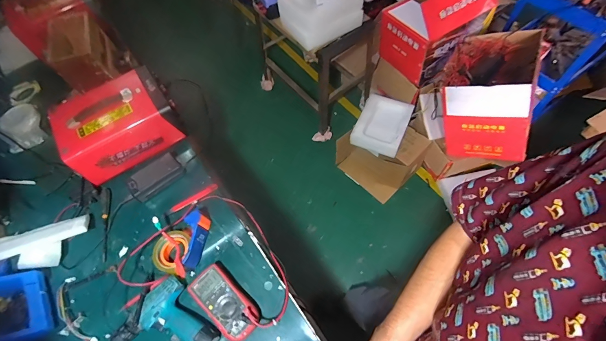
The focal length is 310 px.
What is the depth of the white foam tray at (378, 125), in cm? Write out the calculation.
Edges: (392, 99), (370, 152)
Actual size ≈ 27.8 cm
Size in the image = √((392 - 370)² + (152 - 99)²) = 57 px
Distance from the camera = focal length × actual size / size in the image = 310 × 27.8 / 57 = 151.2 cm
